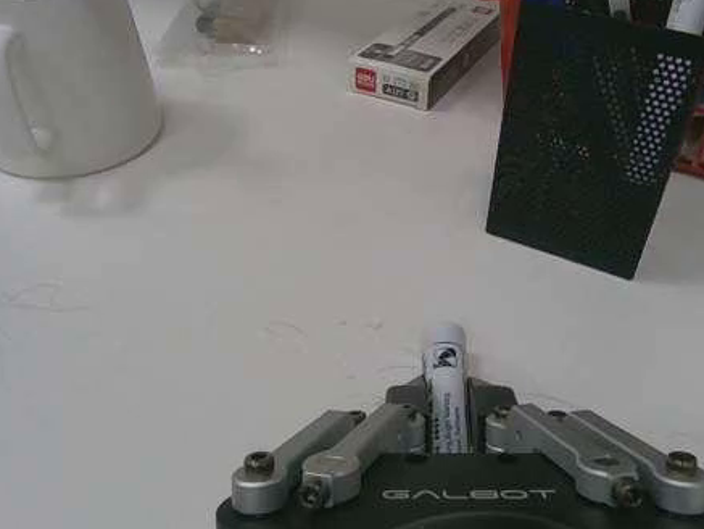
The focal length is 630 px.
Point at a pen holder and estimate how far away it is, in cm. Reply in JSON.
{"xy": [592, 128], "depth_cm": 24.8}
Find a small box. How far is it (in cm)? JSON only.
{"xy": [424, 54], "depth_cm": 40.7}
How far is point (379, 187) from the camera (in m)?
0.33
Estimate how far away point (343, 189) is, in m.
0.33
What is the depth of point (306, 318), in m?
0.26
